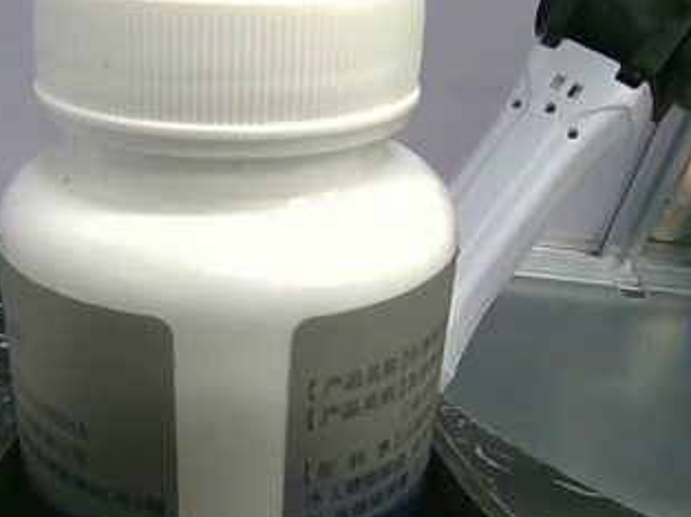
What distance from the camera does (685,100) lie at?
1.523 ft

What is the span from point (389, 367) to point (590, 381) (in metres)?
0.635

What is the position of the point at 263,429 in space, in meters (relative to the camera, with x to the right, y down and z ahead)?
(-0.008, 0.016, 0.081)

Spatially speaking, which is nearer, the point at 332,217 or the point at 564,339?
the point at 332,217

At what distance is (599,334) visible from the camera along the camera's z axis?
2.404 feet

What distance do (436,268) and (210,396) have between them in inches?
1.03

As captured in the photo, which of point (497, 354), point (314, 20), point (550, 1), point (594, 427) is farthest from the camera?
point (497, 354)

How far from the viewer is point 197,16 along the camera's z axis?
70 mm

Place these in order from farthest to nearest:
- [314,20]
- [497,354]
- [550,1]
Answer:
[497,354]
[550,1]
[314,20]

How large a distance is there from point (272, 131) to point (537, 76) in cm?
41.2

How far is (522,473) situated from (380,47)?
4.9cm

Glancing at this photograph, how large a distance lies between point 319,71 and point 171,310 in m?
0.024

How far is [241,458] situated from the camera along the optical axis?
0.082m

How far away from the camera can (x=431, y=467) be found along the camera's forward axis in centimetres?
10.6

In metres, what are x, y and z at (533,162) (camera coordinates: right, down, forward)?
(0.094, -0.049, 0.456)

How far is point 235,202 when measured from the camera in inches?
3.05

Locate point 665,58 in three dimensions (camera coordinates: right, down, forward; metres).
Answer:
(0.158, -0.099, 0.451)

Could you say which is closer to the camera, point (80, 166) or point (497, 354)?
point (80, 166)

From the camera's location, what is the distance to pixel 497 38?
2.289ft

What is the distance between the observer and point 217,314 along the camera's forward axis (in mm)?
76

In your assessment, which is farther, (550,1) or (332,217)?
(550,1)

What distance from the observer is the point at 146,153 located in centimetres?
7.6

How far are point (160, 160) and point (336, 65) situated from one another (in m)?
0.018
